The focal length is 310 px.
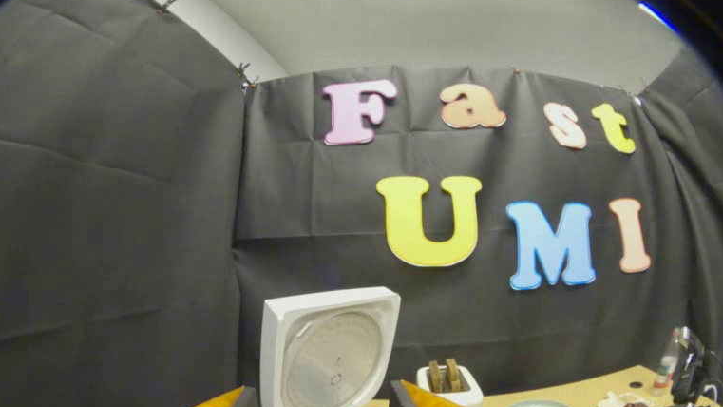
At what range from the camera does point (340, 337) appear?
409 millimetres

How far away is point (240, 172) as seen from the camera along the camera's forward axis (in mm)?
1172

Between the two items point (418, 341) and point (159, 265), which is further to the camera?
point (418, 341)

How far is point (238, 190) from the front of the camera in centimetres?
114.1

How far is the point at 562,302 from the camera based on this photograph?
2.780ft

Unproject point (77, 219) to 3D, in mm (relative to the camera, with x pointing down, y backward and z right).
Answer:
(1, -452, -619)

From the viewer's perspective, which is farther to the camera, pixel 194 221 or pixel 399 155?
pixel 399 155

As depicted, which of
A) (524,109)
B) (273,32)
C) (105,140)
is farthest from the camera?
(273,32)

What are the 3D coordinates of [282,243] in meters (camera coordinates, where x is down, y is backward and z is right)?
(0.159, -1.034, -0.278)

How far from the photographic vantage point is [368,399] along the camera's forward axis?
17.99 inches

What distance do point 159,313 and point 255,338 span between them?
399 mm

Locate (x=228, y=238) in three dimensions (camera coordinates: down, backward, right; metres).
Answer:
(0.137, -1.054, -0.499)

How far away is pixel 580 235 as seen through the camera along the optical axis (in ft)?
3.01

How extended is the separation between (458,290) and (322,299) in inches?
26.21

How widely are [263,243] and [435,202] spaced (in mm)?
629

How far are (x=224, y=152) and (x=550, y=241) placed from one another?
1.27m

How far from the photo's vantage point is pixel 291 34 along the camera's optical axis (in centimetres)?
259.8

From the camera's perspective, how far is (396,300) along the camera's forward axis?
0.49 m

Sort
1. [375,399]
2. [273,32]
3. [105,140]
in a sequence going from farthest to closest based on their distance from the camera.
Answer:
[273,32] > [375,399] > [105,140]

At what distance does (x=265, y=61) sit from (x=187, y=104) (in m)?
2.37

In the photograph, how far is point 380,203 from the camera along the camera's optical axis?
1.03 m

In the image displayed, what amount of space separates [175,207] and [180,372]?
58.0 centimetres
